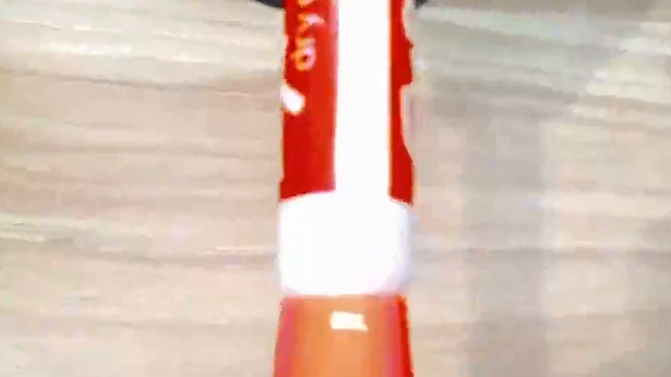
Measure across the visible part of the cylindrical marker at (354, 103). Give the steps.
True size ≈ 1.5 cm
Edges: (282, 103), (406, 103)
Size in pixels = 406 - 282 = 124 px
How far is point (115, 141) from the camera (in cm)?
16.8
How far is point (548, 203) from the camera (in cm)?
17.6
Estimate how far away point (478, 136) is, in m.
0.177
